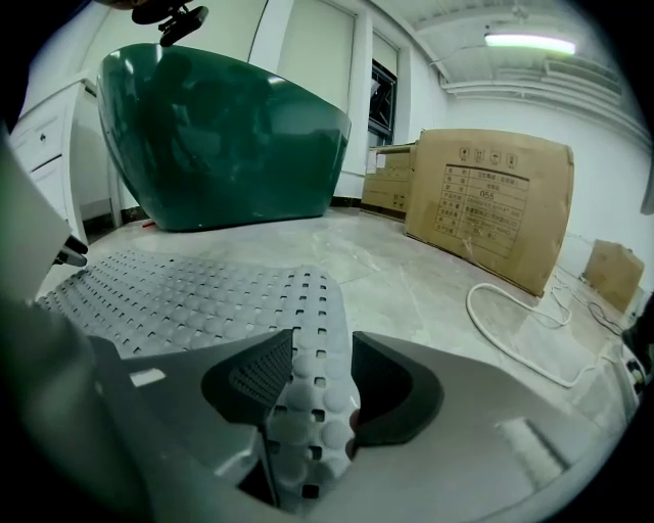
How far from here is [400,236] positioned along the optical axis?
1.941 feet

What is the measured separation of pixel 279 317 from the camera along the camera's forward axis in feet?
0.57

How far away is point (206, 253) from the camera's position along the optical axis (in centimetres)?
30.6

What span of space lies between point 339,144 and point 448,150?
44.5 centimetres

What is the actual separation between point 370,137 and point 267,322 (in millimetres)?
2248

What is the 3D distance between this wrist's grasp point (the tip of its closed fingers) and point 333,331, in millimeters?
66

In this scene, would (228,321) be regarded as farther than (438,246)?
No

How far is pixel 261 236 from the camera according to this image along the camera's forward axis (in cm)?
43.9

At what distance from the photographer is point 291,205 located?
624 millimetres

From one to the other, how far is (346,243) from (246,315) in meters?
0.34

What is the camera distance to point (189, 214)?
0.40m

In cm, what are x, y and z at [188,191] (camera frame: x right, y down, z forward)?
(-41.5, -19.8, 36.0)

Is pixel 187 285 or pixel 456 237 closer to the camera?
pixel 187 285

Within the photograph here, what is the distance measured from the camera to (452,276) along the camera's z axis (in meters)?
0.30

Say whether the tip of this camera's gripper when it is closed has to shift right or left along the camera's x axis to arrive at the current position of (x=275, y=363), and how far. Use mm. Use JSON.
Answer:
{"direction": "left", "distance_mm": 22}

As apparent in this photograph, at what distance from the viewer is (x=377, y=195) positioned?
1078 millimetres

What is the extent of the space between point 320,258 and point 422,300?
0.701 ft

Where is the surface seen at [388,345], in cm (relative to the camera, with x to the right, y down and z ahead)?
(3.5, 4.9, 7.4)

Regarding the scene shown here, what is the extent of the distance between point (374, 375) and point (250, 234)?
1.571 feet

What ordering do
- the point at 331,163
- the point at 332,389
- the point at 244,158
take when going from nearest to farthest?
the point at 332,389 < the point at 244,158 < the point at 331,163

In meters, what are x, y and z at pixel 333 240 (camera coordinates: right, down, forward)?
(0.028, -0.047, 0.461)

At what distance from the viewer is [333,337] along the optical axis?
0.509 ft

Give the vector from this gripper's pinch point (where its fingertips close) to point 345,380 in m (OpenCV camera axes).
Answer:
(0.026, 0.055, 0.006)

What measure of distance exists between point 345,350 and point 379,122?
90.81 inches

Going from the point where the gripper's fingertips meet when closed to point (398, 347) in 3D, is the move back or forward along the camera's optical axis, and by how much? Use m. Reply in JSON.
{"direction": "back", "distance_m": 0.036}

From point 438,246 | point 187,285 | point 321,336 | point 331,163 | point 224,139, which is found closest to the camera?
point 321,336
